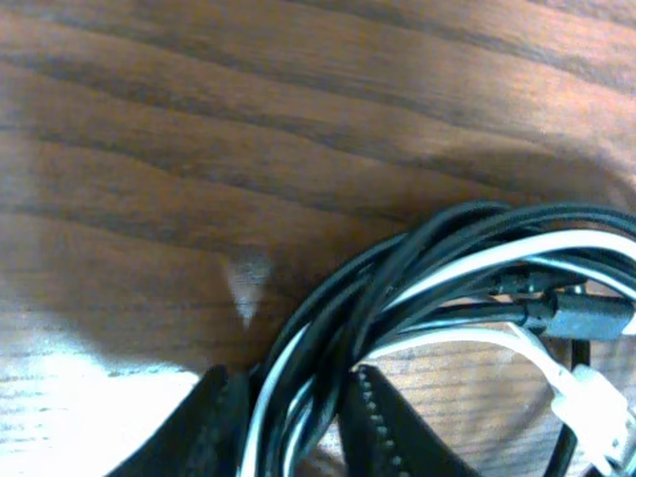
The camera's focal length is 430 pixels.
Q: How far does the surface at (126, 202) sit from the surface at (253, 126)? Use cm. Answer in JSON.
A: {"value_cm": 3.0}
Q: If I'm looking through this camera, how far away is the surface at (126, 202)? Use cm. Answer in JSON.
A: {"value_cm": 8.3}
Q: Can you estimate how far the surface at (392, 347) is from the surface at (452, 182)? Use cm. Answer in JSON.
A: {"value_cm": 4.1}
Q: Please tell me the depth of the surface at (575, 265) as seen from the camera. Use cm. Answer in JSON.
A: {"value_cm": 9.7}
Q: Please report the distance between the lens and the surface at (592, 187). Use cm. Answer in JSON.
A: {"value_cm": 11.7}
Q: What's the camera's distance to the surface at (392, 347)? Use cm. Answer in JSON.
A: {"value_cm": 9.7}
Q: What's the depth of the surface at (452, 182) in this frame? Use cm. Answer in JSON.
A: {"value_cm": 10.4}
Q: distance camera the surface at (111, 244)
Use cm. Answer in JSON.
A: {"value_cm": 8.5}
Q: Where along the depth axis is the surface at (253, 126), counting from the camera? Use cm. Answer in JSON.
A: {"value_cm": 8.7}
